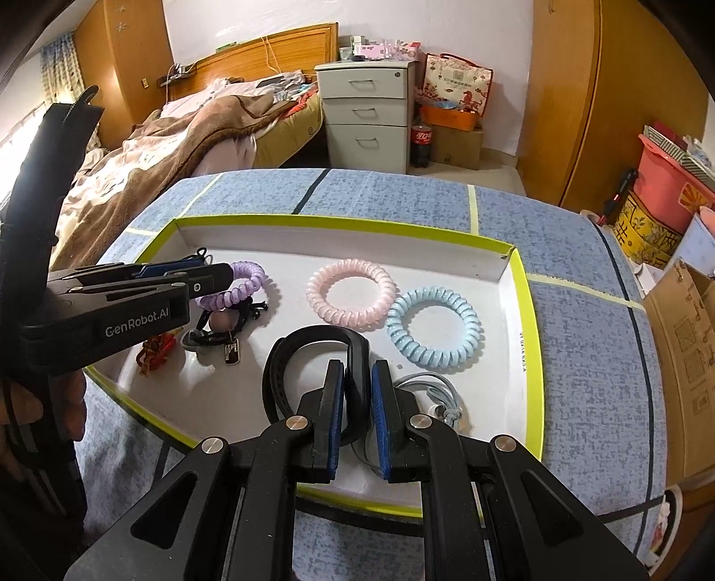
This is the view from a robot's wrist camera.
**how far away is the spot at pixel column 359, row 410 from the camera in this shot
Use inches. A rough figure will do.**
4

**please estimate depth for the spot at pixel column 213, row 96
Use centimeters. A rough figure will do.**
109

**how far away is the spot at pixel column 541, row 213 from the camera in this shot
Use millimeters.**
214

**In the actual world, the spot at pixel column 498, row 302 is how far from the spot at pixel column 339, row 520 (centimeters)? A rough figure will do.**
15

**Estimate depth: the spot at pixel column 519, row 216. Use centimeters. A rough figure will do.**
21

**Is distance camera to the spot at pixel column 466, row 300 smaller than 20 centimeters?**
Yes.

